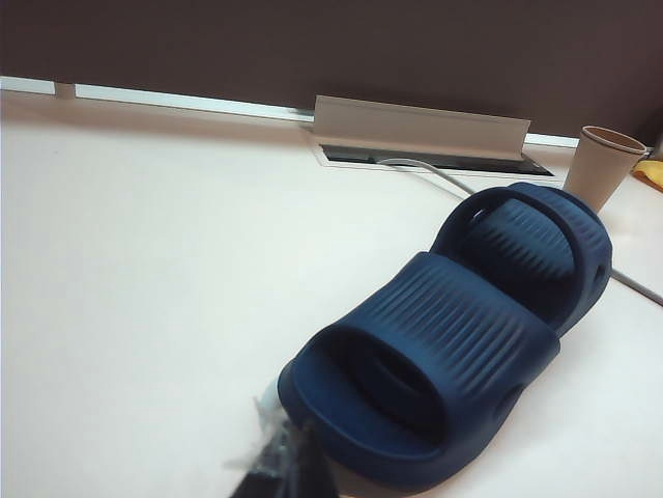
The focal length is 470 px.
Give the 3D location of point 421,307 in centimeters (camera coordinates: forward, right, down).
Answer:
(28.7, 4.9, 3.5)

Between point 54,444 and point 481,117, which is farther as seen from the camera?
point 481,117

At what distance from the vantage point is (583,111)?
83.5cm

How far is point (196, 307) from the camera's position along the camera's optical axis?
33.6 centimetres

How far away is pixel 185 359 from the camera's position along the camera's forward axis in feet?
0.97

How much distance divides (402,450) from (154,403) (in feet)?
0.46

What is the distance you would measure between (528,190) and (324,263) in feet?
0.58

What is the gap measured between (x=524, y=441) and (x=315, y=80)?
1.777 ft

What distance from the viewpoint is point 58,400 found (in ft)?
0.84

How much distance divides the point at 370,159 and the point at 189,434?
1.524 feet

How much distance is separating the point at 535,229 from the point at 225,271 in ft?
0.77

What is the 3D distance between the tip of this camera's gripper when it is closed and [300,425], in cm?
15.7

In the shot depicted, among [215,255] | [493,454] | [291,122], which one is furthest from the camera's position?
[291,122]

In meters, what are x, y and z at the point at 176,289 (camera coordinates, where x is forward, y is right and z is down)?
(0.347, -0.121, 0.029)

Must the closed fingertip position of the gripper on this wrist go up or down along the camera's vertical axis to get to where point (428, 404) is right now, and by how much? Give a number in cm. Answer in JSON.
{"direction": "down", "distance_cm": 4.4}

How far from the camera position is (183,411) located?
0.27 meters

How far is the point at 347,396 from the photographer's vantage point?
266 millimetres

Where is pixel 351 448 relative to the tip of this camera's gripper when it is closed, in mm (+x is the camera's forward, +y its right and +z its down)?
(137, 15, 59)

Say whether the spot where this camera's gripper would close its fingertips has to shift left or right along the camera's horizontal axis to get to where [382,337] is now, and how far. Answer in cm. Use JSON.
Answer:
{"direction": "right", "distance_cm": 3.3}

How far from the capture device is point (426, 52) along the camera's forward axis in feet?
2.25

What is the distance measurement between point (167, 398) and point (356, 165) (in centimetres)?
41.6

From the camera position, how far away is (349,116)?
2.227 feet

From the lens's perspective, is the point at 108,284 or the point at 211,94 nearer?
the point at 108,284

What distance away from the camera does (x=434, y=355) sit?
262mm

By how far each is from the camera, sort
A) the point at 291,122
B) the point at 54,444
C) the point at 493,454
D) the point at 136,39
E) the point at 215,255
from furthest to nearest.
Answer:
the point at 291,122 > the point at 136,39 > the point at 215,255 > the point at 493,454 > the point at 54,444

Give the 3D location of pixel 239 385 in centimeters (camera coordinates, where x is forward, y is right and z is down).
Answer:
(28.7, -6.1, 8.2)

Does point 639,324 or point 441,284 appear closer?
point 441,284
